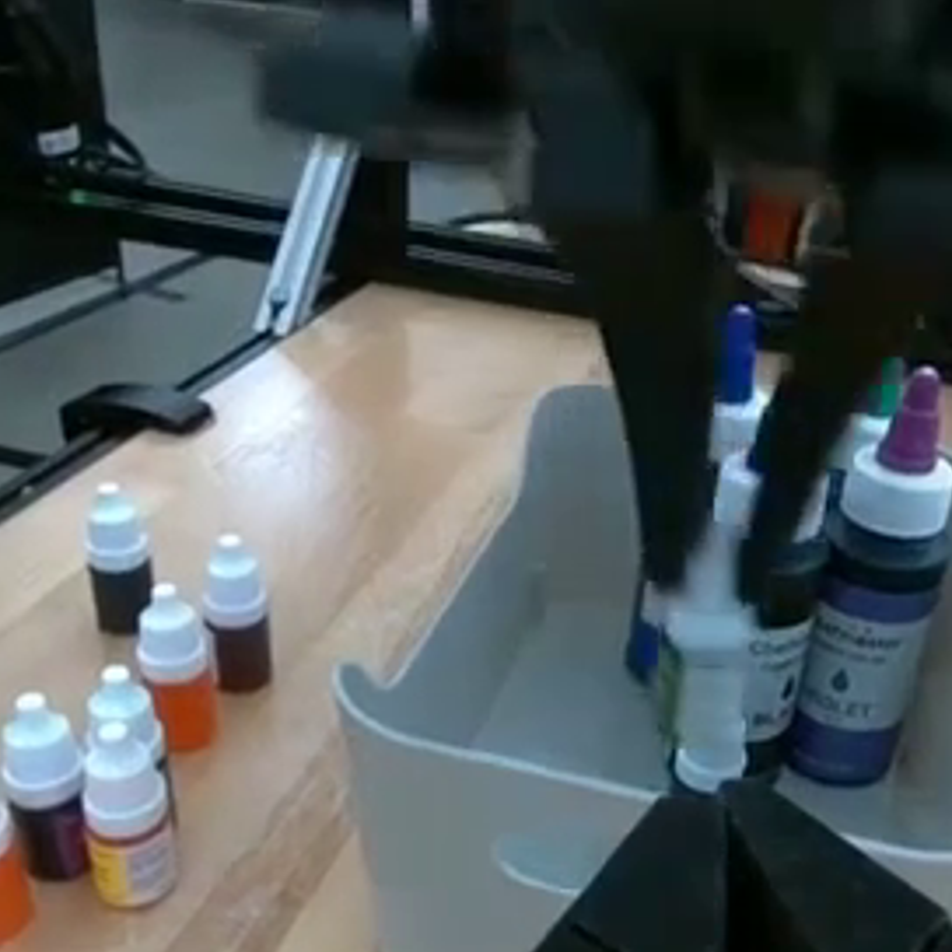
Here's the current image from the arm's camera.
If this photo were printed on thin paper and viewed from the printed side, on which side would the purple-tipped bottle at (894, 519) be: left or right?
Right.
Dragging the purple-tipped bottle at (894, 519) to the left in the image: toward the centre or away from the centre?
Toward the centre.
